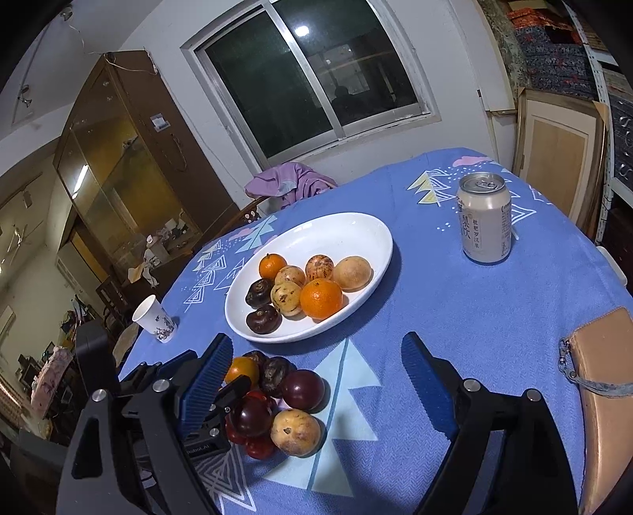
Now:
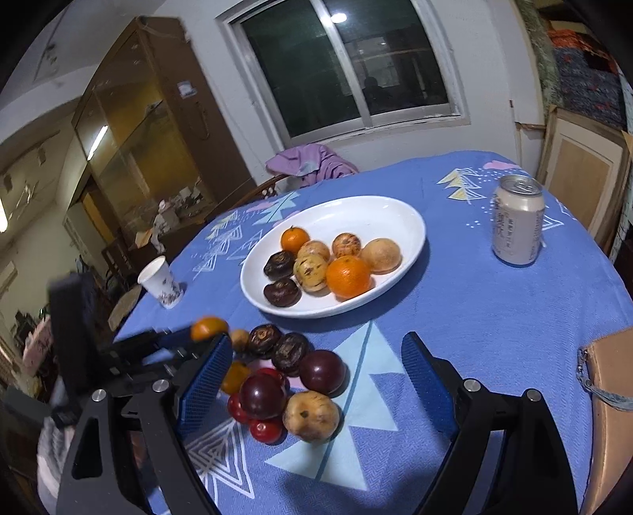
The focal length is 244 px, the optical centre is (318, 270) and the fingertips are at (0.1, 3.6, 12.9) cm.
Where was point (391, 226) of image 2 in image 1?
[361, 241]
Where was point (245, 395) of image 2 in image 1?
[237, 418]
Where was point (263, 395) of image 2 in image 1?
[252, 416]
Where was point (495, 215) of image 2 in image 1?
[460, 217]
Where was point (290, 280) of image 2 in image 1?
[269, 306]
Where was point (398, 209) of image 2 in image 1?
[366, 224]
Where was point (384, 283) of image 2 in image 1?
[356, 299]
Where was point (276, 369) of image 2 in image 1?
[262, 392]
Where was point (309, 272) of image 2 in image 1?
[283, 299]
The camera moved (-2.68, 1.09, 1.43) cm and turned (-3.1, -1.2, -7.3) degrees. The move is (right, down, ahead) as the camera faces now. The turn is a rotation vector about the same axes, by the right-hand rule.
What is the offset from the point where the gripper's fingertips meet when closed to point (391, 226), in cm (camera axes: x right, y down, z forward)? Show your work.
Match in image 1: (361, 241)
Lens distortion: too large to triangulate
Depth ≈ 33.9 cm
Right of the camera ≈ 10.7 cm
Down from the camera ≈ -6.4 cm
From the fingertips = (right, down, depth) - fingertips = (10.7, -6.4, 33.9) - (0.1, 3.6, 12.9) = (10.6, -10.0, 21.0) cm
Would closing now pinch that exact spot? no
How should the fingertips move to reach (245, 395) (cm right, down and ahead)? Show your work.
Match in image 1: (237, 418)
Lens distortion: too large to triangulate
Depth ≈ 16.6 cm
Right of the camera ≈ -5.7 cm
Down from the camera ≈ 9.8 cm
From the fingertips = (right, down, depth) - fingertips = (-5.7, 9.8, 16.6) - (0.1, 3.6, 12.9) = (-5.8, 6.2, 3.7) cm
Would closing now pinch that exact spot? no
